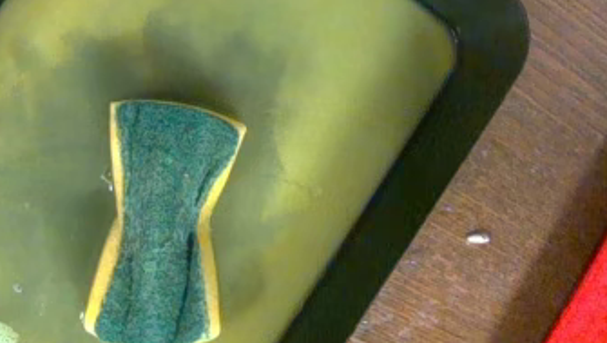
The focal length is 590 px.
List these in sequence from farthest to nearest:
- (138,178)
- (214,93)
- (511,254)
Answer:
(511,254) > (214,93) > (138,178)

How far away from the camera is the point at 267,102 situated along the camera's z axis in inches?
9.86

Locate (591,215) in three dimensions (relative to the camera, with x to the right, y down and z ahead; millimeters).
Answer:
(138, 21, 301)

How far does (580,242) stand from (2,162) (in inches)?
10.50

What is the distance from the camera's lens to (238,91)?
0.247m

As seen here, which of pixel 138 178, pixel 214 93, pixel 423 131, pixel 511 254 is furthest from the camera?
pixel 511 254

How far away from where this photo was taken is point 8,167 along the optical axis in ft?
0.725

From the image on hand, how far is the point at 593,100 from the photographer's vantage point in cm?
29.9

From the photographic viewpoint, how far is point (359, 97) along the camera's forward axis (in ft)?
0.858

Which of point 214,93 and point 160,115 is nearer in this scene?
point 160,115

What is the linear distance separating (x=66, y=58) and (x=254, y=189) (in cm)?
9.3

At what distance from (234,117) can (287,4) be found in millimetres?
52

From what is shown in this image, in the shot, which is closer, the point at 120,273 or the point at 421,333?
the point at 120,273

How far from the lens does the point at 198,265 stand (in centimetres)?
21.5

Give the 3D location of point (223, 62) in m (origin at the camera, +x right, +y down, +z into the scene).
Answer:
(-0.034, -0.045, 0.245)

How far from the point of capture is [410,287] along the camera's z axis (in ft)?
0.906

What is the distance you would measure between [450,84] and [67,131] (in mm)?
165

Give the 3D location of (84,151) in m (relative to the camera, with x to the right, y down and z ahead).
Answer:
(-0.089, -0.008, 0.229)

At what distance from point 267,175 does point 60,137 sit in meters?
0.086

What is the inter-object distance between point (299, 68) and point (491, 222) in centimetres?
11.7

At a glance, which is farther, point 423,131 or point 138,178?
point 423,131

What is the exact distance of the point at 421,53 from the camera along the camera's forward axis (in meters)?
0.269

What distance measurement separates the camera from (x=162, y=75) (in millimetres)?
238
